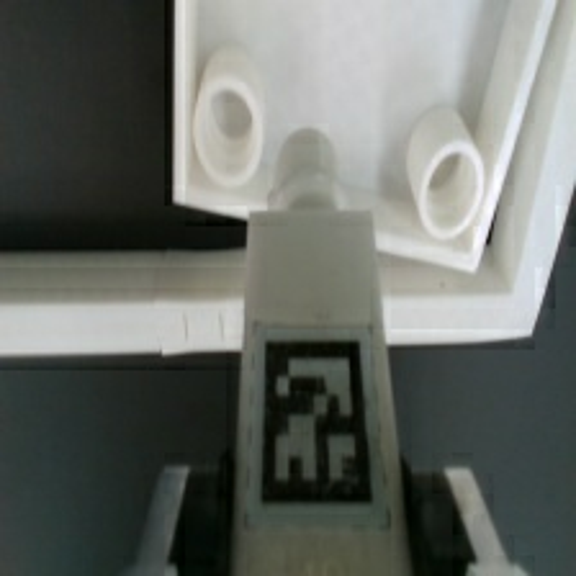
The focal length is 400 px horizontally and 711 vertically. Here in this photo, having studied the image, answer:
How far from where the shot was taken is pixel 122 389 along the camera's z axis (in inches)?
11.28

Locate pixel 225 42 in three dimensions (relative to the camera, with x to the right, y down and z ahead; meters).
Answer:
(-0.034, -0.069, 0.206)

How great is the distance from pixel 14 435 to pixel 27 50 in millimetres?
172

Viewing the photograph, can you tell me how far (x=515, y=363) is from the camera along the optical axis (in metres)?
0.294

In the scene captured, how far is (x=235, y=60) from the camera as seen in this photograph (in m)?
0.203

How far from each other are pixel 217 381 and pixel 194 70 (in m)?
0.130

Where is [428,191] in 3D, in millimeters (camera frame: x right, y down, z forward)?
(77, -29, 229)

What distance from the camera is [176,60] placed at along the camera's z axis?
187mm

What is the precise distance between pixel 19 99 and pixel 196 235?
99 millimetres

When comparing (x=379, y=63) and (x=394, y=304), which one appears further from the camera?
(x=394, y=304)

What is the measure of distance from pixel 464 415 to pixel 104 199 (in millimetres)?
265

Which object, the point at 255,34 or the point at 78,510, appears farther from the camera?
the point at 78,510

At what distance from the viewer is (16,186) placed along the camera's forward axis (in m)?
0.230

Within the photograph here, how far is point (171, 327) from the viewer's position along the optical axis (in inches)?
9.18

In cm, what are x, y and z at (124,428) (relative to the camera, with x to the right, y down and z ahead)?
(-12.3, 6.0, 30.0)

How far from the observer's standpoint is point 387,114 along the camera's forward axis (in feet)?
0.732

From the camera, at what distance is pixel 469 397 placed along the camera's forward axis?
11.96 inches

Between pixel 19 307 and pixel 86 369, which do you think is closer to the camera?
pixel 19 307

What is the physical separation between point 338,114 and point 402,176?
4.5cm

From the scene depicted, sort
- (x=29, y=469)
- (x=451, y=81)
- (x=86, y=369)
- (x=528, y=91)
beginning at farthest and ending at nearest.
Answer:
(x=29, y=469), (x=86, y=369), (x=451, y=81), (x=528, y=91)

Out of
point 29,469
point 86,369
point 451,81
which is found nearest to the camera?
point 451,81

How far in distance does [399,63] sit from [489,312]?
0.099 metres

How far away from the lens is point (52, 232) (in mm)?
241
